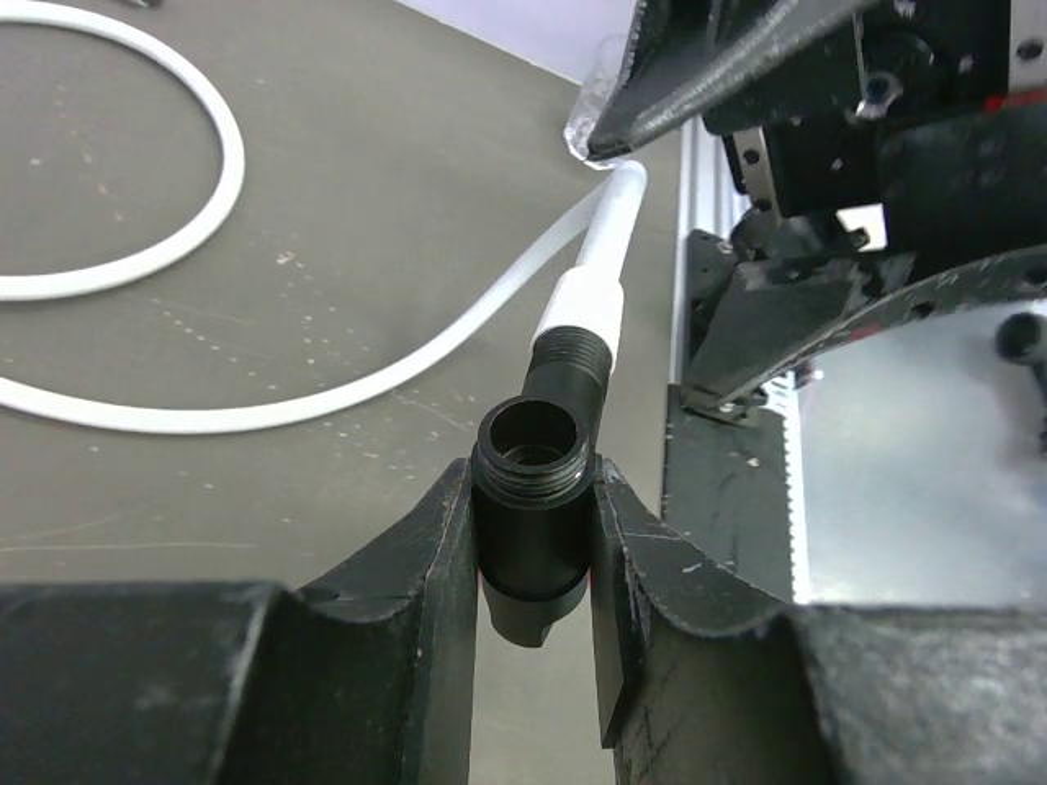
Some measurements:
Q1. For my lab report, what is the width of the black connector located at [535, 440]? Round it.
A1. Best guess: 0.02 m.

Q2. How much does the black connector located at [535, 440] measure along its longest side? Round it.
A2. Around 0.07 m, longest side.

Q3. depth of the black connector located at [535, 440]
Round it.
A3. Estimated at 0.13 m.

